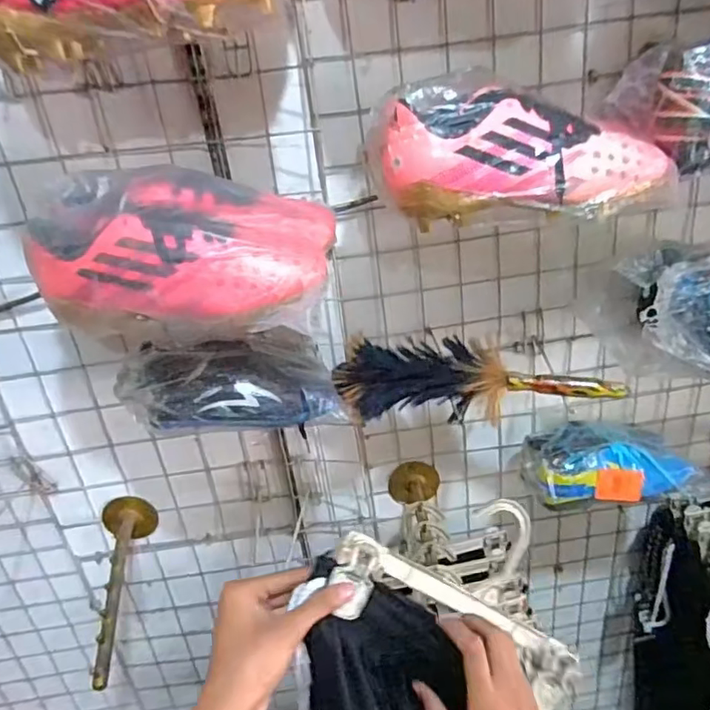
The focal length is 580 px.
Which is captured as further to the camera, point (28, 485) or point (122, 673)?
point (122, 673)

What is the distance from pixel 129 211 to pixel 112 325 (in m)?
0.11

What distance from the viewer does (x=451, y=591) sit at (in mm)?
465

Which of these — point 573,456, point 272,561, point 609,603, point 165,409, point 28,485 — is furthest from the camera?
point 609,603

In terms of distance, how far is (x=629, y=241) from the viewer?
73.2 cm

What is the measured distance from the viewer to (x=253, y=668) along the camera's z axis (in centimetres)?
37.3

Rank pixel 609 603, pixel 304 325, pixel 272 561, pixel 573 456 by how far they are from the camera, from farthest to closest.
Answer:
pixel 609 603 > pixel 272 561 > pixel 573 456 > pixel 304 325

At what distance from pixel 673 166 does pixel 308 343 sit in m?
0.42

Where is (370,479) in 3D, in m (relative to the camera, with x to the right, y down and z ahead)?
(0.023, 0.183, 0.843)

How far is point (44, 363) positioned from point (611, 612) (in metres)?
0.99

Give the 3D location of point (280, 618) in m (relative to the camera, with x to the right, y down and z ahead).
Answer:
(-0.052, 0.185, 0.398)

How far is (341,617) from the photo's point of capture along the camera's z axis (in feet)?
1.40

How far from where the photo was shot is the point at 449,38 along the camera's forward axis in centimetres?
62.7

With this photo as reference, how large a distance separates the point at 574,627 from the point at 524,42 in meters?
0.92

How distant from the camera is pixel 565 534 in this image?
0.93 m

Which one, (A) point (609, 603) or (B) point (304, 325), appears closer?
(B) point (304, 325)

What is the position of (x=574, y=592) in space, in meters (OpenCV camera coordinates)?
(0.384, 0.415, 0.977)

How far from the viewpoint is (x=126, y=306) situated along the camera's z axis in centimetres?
52.0

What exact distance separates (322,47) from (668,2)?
14.34 inches

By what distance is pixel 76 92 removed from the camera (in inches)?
24.25

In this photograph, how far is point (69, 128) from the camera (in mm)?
630

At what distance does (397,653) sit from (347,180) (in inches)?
19.11

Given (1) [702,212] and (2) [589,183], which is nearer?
(2) [589,183]
